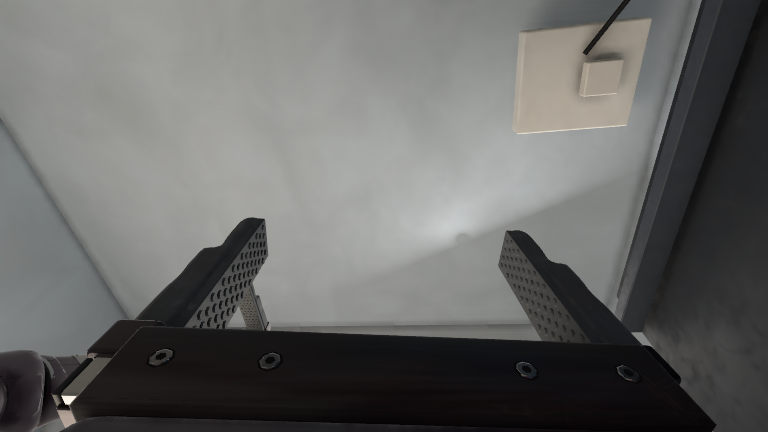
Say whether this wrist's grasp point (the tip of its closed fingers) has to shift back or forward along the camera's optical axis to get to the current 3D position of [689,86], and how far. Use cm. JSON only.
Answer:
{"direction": "forward", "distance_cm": 35.3}

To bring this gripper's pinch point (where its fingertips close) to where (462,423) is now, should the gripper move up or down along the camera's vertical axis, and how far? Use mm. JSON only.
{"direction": "down", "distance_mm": 23}

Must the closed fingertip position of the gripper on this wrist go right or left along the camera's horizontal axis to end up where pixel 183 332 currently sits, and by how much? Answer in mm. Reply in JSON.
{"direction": "left", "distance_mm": 43}

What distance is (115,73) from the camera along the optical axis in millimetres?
1383

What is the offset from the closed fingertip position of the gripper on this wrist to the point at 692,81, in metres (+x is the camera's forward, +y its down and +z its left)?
(0.346, -0.212, -0.456)

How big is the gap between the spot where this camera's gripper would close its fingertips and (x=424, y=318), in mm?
1835

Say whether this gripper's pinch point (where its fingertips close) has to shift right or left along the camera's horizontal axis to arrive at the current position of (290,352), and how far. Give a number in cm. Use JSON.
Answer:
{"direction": "left", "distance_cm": 2.0}

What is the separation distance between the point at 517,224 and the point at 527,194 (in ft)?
0.500

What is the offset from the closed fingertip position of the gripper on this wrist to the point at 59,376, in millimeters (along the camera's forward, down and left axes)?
(275, 192, 414)

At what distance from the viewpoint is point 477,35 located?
1.208m

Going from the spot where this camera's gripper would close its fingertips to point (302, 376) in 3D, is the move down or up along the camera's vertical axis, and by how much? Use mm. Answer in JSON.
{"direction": "down", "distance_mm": 17}

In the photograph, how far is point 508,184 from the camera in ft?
4.826

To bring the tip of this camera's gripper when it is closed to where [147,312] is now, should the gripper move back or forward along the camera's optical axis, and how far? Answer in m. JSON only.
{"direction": "back", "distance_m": 0.068}

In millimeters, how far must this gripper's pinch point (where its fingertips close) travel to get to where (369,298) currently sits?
1754

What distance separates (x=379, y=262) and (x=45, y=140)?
162.6cm

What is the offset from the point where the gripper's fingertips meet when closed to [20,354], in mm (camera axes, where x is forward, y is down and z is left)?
(254, 155, 441)

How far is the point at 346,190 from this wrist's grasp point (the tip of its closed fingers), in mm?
1405

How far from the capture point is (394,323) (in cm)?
193.8

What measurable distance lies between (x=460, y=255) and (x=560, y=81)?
2.840 feet

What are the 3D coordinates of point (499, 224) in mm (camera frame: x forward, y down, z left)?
(1570, 39, -527)
